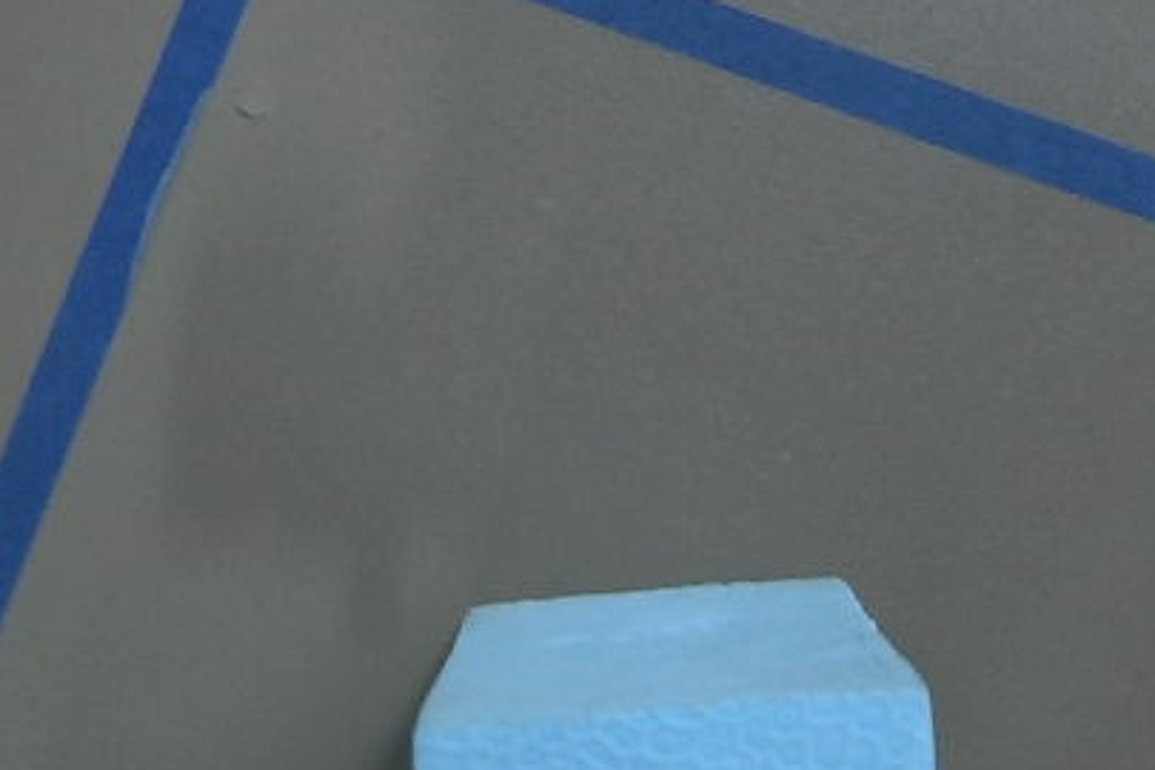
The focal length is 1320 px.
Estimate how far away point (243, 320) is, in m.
0.212
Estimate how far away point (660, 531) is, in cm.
21.0
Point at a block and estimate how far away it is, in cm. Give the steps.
Location: (720, 742)
Endpoints: (414, 740), (931, 740)
Apparent size = 931 - 414 = 517 px
Physical size ≈ 5.7 cm
Depth = focal length × physical size / apparent size = 1320 × 5.7 / 517 = 14.6 cm
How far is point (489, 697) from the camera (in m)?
0.158
